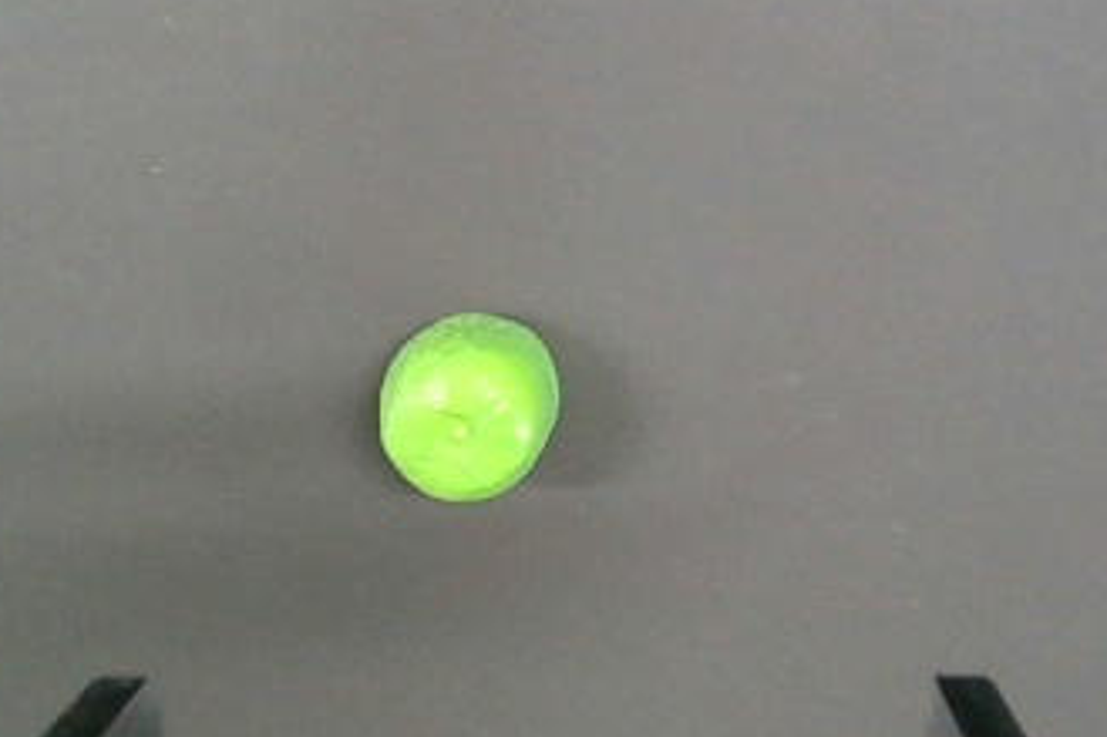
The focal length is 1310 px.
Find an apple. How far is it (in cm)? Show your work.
Position in the image: (469, 408)
Edge pixels: (469, 314), (469, 503)
Size in the image = 503 - 314 = 189 px
Actual size ≈ 7.7 cm
Depth = focal length * actual size / size in the image = 1310 * 7.7 / 189 = 53.4 cm
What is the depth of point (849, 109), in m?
0.555
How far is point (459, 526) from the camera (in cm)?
59.1
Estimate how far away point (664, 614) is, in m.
0.599
